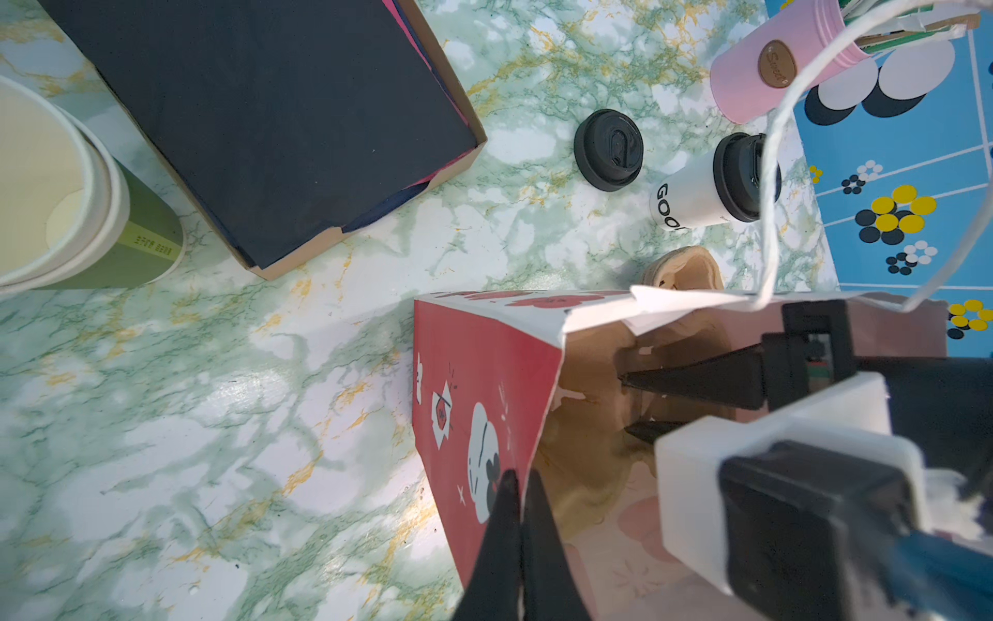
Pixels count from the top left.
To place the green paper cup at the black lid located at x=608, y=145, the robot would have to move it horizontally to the right in the image.
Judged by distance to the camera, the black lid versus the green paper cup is farther.
